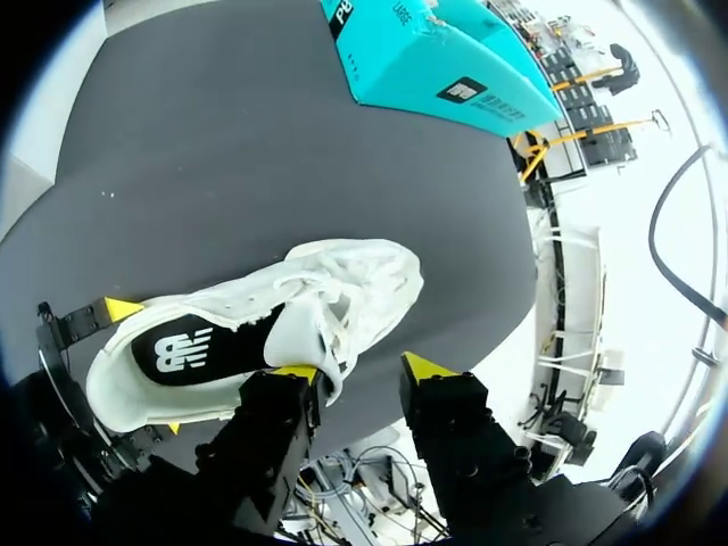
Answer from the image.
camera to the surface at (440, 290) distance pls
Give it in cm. 30cm
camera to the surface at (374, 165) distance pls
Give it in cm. 26cm
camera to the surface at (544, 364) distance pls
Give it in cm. 208cm
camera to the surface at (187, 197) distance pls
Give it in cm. 17cm
